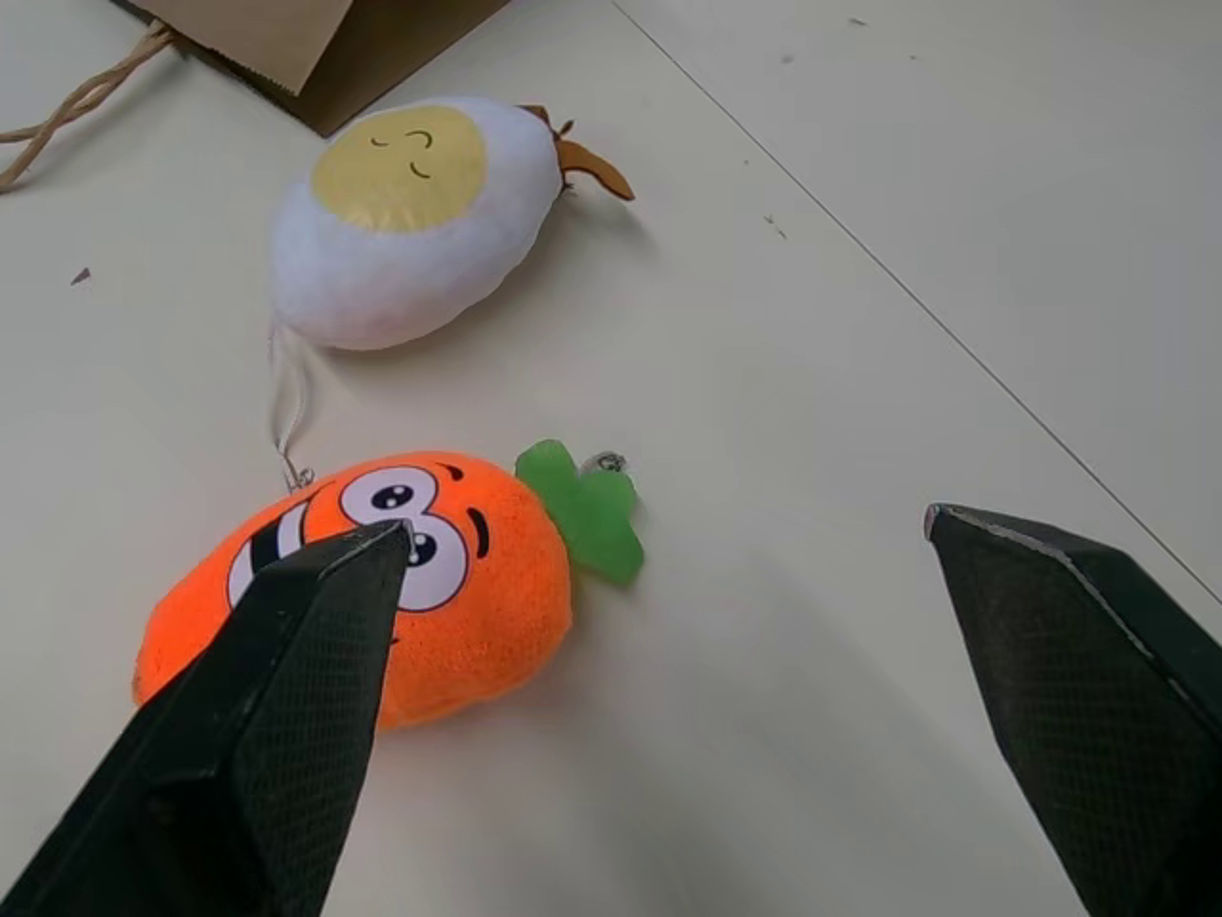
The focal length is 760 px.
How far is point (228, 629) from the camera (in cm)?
6.8
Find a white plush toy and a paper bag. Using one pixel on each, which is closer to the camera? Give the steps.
White plush toy: at (426, 201), depth ≈ 20.5 cm
Paper bag: at (319, 58), depth ≈ 24.8 cm
Compare the depths: 20.5 < 24.8
Answer: white plush toy
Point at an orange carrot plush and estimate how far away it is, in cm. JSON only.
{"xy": [485, 593], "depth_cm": 15.9}
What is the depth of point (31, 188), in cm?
25.0
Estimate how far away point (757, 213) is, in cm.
28.2
